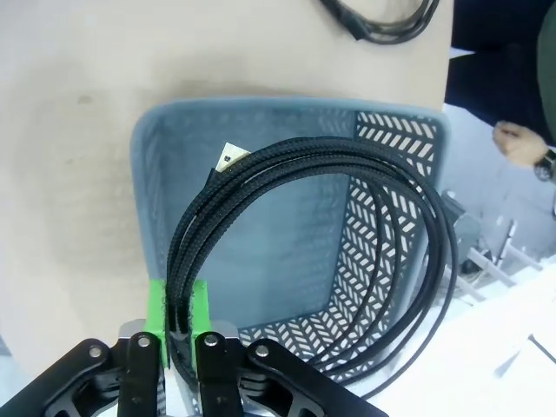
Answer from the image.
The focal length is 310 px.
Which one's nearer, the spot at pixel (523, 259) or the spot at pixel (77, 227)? the spot at pixel (77, 227)
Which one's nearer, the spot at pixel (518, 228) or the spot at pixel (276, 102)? the spot at pixel (276, 102)
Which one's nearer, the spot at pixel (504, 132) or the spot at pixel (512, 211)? the spot at pixel (504, 132)
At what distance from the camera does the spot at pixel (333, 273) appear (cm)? 40 cm
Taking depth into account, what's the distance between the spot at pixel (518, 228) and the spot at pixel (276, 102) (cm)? 253 cm
